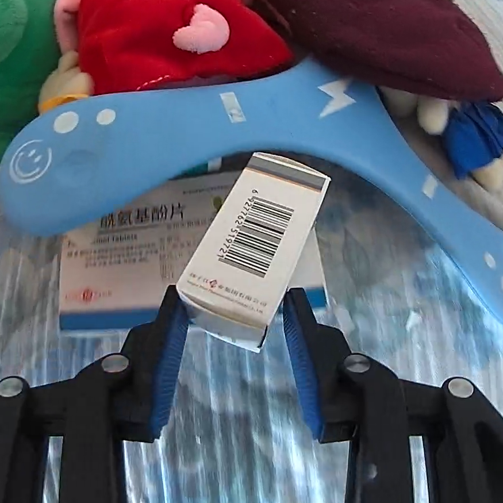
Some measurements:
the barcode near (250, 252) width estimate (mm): 14
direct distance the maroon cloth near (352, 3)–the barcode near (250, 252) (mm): 141
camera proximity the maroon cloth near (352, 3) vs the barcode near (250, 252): barcode
